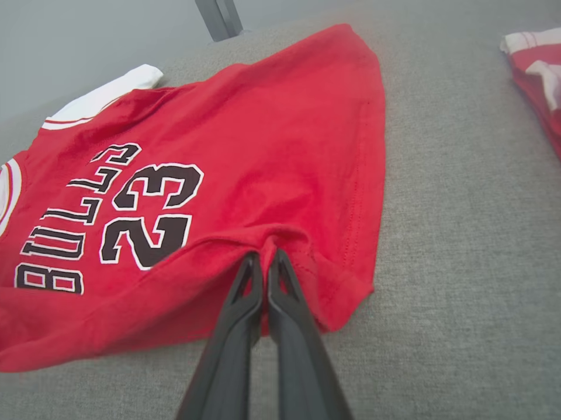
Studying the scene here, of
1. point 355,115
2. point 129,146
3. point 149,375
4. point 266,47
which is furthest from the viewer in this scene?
point 266,47

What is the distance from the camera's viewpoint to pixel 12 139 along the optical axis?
397mm

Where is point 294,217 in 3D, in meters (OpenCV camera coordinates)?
(0.009, 0.005, 0.182)

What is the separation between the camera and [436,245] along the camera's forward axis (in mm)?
163

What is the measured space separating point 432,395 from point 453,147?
0.476ft

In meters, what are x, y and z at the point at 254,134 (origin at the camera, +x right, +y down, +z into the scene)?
(-0.021, -0.059, 0.231)

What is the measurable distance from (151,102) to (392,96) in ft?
0.740

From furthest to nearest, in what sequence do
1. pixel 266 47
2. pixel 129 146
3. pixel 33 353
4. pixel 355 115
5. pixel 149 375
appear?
pixel 266 47
pixel 129 146
pixel 355 115
pixel 149 375
pixel 33 353

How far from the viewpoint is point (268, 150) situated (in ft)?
0.695

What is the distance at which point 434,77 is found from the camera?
229 mm

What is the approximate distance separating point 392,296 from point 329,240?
0.148 feet

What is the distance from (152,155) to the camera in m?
0.256

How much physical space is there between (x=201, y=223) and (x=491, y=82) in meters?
0.225

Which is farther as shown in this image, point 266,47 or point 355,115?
point 266,47

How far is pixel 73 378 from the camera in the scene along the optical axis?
7.06 inches

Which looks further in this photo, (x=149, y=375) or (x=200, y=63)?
(x=200, y=63)

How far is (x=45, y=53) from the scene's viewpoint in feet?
2.278

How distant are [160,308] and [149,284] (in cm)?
1.2

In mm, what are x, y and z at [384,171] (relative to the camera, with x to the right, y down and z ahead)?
(66, -24, 192)

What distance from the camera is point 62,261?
21.8 cm

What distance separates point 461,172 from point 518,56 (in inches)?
4.10

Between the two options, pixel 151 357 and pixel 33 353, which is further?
pixel 151 357

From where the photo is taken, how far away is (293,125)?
21.9cm
